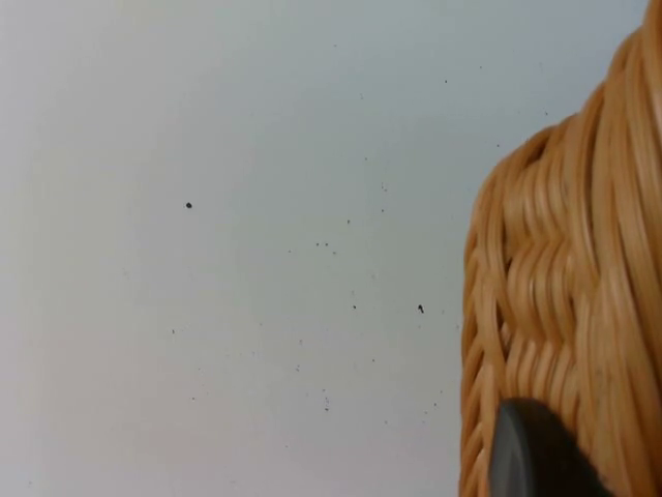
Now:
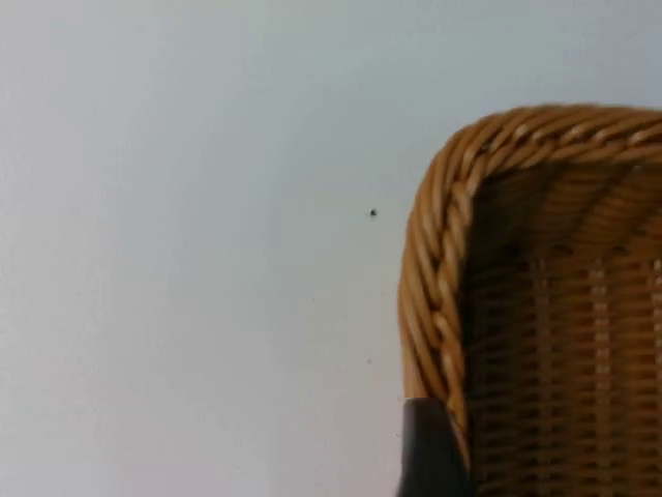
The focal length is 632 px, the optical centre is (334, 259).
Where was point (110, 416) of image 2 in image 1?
out of view
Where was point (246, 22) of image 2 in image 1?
[86, 26]
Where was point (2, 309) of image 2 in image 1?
out of view
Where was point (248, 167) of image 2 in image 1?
[72, 153]
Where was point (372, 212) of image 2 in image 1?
[187, 208]
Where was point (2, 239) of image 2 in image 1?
out of view
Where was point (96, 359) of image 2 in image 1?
out of view
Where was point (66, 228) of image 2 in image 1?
out of view
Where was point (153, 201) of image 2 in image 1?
out of view
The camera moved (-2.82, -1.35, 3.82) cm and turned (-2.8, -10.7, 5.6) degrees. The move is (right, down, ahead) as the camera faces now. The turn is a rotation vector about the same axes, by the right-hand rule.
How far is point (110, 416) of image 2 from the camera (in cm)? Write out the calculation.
Match in image 1: out of view, so can't triangulate
Estimated depth ≈ 20.8 cm
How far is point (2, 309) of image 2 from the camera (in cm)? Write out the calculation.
Match in image 1: out of view, so can't triangulate
Estimated depth ≈ 20.4 cm
